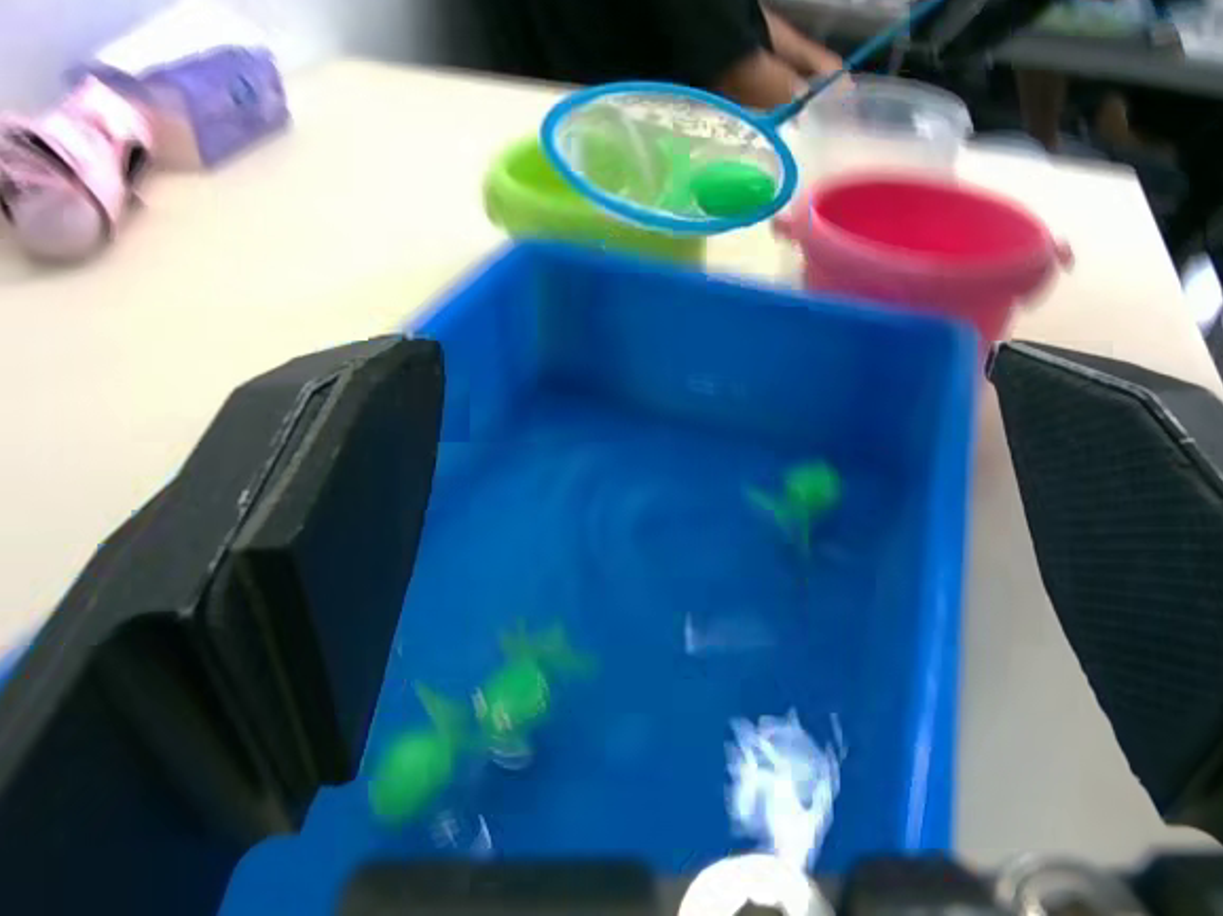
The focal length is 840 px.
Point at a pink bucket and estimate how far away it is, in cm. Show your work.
Pixel: (881, 212)
Edge pixels: (792, 209), (1044, 284)
Apparent span = sqrt((1044 - 792)^2 + (284 - 209)^2) = 263 px
Actual span: about 10.6 cm
Distance from the camera = focal length * actual span / apparent span = 840 * 10.6 / 263 = 33.9 cm
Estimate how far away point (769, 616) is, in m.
0.280
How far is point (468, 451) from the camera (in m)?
0.340
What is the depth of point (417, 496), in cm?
8.7
